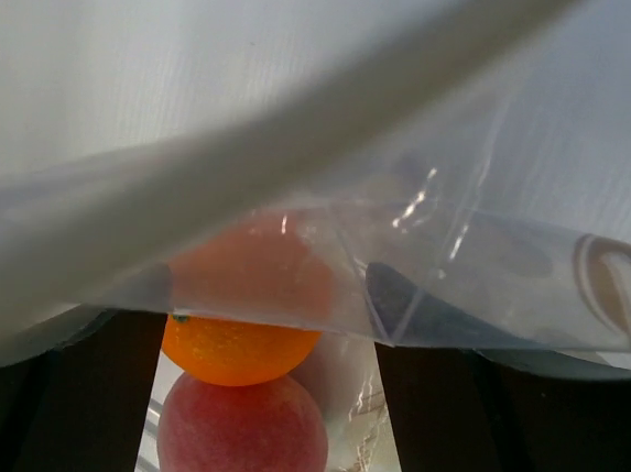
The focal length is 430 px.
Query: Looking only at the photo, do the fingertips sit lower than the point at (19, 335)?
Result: no
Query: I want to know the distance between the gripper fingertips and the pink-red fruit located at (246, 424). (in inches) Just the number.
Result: 2.3
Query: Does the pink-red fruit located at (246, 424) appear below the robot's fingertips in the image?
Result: yes
